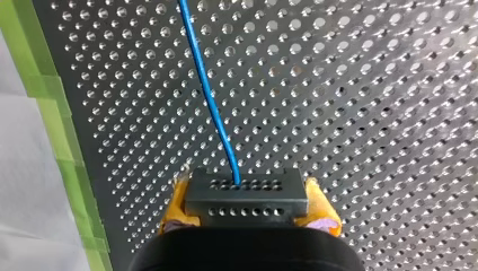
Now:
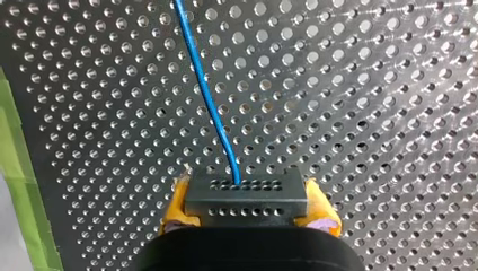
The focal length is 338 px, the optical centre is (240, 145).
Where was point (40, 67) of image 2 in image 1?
[89, 65]
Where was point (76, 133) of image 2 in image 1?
[121, 125]
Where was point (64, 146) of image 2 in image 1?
[111, 135]
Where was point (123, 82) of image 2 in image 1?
[165, 83]
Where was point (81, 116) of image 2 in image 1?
[127, 111]
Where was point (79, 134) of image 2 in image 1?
[124, 126]
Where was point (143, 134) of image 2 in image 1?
[182, 129]
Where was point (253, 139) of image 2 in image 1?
[283, 138]
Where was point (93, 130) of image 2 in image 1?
[137, 123]
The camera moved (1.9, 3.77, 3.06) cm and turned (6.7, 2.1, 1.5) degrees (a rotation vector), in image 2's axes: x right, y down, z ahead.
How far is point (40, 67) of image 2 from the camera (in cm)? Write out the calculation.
Same point in image 1: (89, 65)
Lens distortion: small
Without the rotation = (89, 65) rotated by (-6.7, -2.1, -1.5) degrees = (76, 109)
Parallax in y = 109 - 67 = 42 px
Pixels from centre = 109 - 145 = -36 px
Depth = (focal length * move down - pixels from centre * move ahead) / parallax = (338 * 3.77 - (-36) * 3.06) / 42 = (1274.26 - (-110.16)) / 42 = 1384.42 / 42 = 33.0 cm
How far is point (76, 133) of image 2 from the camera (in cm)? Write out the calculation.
Same point in image 1: (121, 125)
Lens distortion: small
Without the rotation = (121, 125) rotated by (-6.7, -2.1, -1.5) degrees = (107, 168)
Parallax in y = 168 - 133 = 35 px
Pixels from centre = 168 - 145 = 23 px
Depth = (focal length * move down - pixels from centre * move ahead) / parallax = (338 * 3.77 - 23 * 3.06) / 35 = (1274.26 - 70.38) / 35 = 1203.88 / 35 = 34.4 cm
